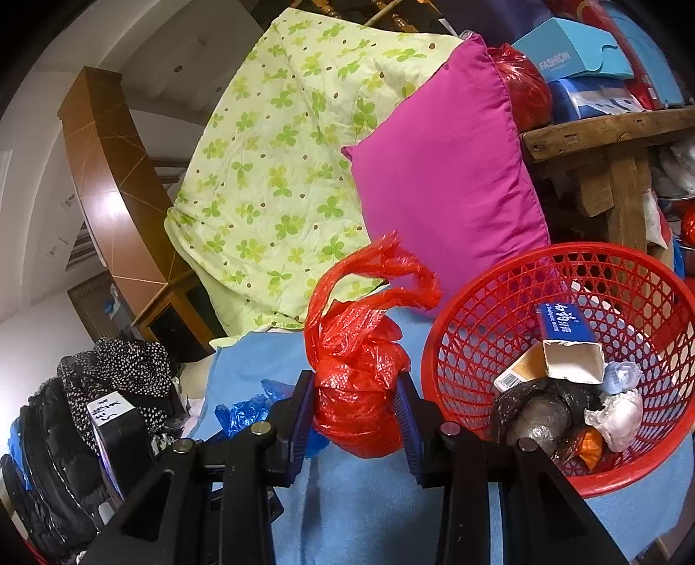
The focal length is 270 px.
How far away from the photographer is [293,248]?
41.68 inches

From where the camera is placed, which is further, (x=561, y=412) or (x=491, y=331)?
(x=491, y=331)

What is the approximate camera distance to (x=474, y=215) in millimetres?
261

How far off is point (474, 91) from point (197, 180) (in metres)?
1.283

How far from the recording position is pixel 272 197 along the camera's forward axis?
102.3cm

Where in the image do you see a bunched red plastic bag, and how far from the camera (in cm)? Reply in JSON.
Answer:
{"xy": [360, 391], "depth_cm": 11.5}

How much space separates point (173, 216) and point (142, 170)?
17.00 inches

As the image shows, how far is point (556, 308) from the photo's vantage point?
21.6cm

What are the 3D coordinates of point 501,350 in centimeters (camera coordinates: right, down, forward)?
(16.5, 4.8, 26.0)

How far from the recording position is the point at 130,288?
1037 millimetres

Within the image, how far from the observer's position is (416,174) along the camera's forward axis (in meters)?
0.307

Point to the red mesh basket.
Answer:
(560, 250)

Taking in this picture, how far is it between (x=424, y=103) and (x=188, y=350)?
1353 mm

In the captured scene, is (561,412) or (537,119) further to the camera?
(537,119)

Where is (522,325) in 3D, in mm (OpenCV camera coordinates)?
(193, 21, 257)

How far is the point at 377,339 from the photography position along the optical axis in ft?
0.440

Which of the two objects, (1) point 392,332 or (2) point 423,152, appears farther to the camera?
(2) point 423,152

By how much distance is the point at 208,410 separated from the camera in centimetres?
71.7

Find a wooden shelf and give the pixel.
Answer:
[608,134]

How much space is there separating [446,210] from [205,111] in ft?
12.410
